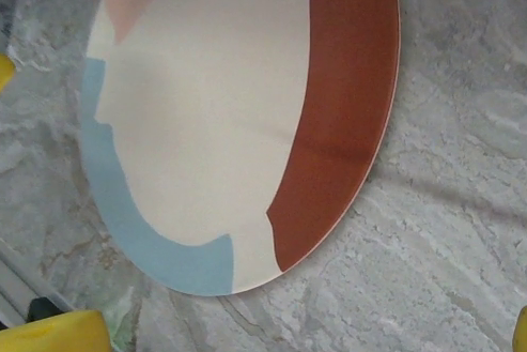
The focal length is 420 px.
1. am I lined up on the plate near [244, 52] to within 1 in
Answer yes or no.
no
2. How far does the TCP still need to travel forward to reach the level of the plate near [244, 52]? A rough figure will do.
0.17 m
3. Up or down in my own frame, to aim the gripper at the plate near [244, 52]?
up
